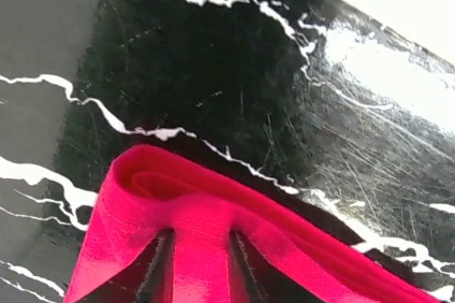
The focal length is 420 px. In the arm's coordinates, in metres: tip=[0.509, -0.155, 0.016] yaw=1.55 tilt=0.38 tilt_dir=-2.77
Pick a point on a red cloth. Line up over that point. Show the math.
Red cloth: pixel (153, 191)
Spot straight below the gripper: (201, 234)
Error right in the image ~ -0.015 m
Error up in the image ~ 0.019 m
Image right, in the arm's axes = (cos(yaw), sin(yaw)) = (cos(1.55), sin(1.55)) = (0.021, 1.000)
Image up, in the arm's axes = (-sin(yaw), cos(yaw)) = (-1.000, 0.021)
Move = error right * image right + error up * image up = -0.015 * (0.021, 1.000) + 0.019 * (-1.000, 0.021) = (-0.019, -0.015) m
Goal = tip + move = (0.509, -0.155) + (-0.019, -0.015) = (0.490, -0.170) m
Length of the move = sqrt((-0.019)**2 + (-0.015)**2) = 0.024 m
Lined up before the move (within 0.02 m)? 0.024 >= 0.02, so no
